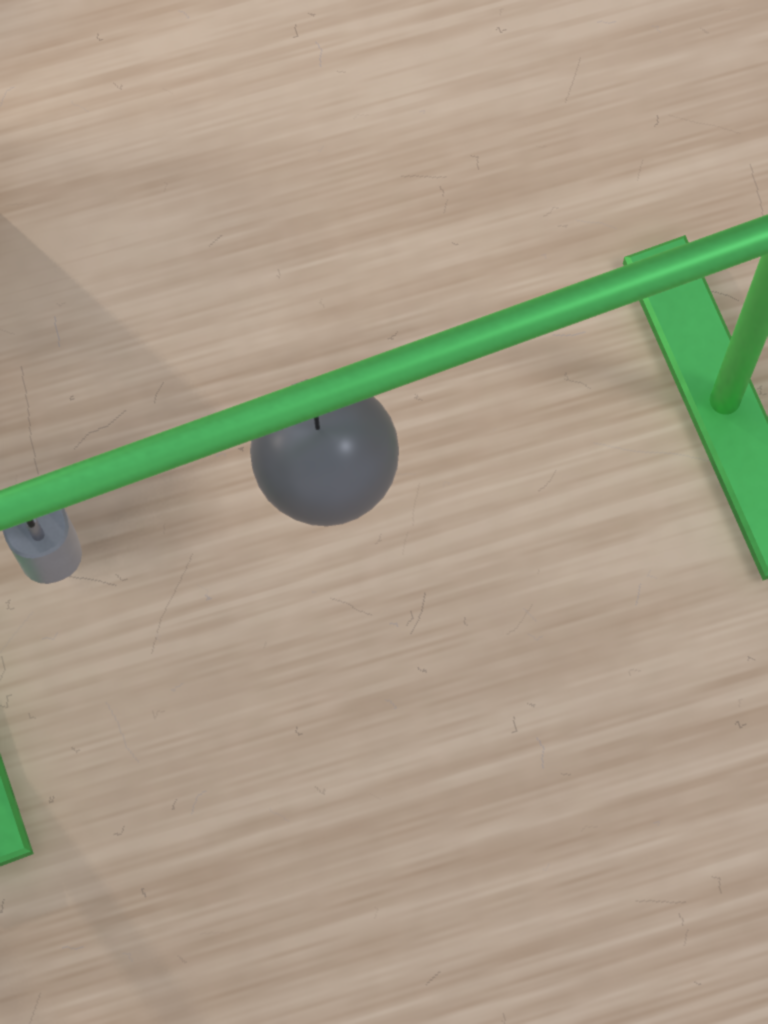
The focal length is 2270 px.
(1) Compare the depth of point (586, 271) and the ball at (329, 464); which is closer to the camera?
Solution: The ball at (329, 464) is the nearer one.
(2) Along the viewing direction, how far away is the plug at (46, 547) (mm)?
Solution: It's roughly 836 millimeters from the lens.
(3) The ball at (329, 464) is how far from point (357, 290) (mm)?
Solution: I'd say 214 millimeters.
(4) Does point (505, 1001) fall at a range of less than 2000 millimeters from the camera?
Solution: Yes
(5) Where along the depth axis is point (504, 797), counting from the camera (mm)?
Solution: Depth: 967 millimeters.
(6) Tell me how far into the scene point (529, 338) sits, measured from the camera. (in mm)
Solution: Roughly 811 millimeters.
